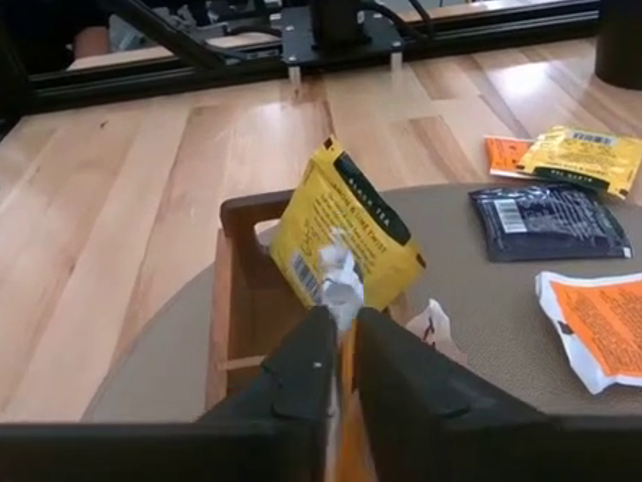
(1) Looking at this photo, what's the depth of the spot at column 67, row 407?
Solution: 8 inches
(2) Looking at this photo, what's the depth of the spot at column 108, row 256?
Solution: 12 inches
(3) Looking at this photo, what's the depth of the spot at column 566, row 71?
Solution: 18 inches
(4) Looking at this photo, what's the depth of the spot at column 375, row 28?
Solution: 20 inches
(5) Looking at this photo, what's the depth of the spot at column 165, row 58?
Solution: 21 inches
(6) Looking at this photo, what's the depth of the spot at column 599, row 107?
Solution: 15 inches
